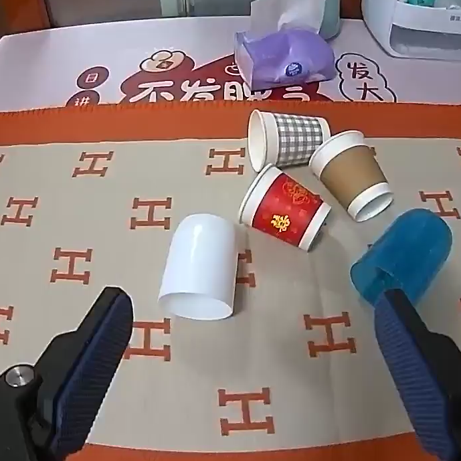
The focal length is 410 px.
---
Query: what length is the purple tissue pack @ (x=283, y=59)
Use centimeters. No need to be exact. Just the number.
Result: 16
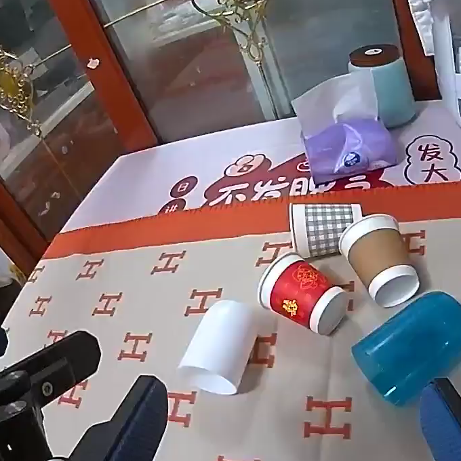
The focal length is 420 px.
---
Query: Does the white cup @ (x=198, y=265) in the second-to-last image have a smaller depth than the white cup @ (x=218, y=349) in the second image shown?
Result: yes
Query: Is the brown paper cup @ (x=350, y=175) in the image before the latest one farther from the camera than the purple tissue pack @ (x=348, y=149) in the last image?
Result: no
